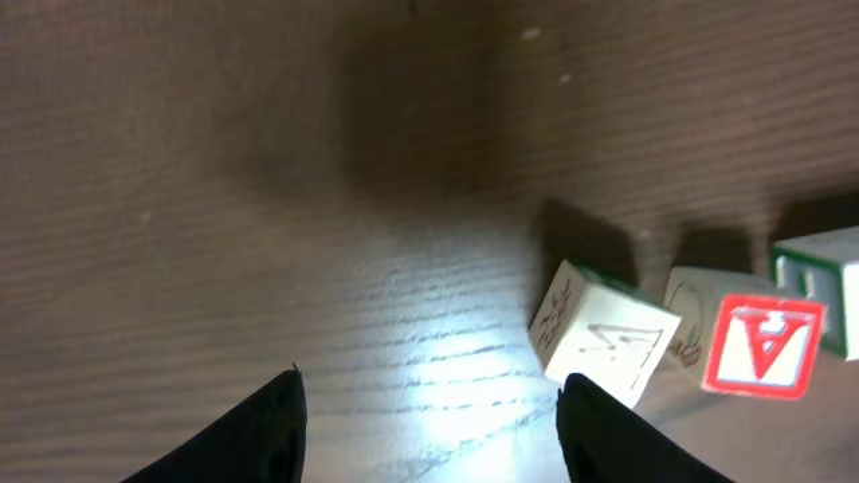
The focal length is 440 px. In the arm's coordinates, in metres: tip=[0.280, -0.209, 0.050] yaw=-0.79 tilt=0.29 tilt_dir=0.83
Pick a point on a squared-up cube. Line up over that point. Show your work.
Squared-up cube: at (600, 333)
Spot straight below the gripper: (432, 310)
Gap right in the image ~ 0.048 m
Gap up in the image ~ 0.004 m
Image right, in the arm's axes = (cos(yaw), sin(yaw)) = (cos(-0.79), sin(-0.79)) = (0.704, -0.710)
Image up, in the arm's axes = (-sin(yaw), cos(yaw)) = (0.710, 0.704)
Move = gap right * image right + gap up * image up = 0.048 * (0.704, -0.710) + 0.004 * (0.710, 0.704) = (0.037, -0.031) m
New position = tip + move = (0.280, -0.209) + (0.037, -0.031) = (0.317, -0.240) m
Length of the move = sqrt(0.037**2 + (-0.031)**2) = 0.048 m
Lined up already (within 0.02 m)? 0.048 >= 0.02, so no
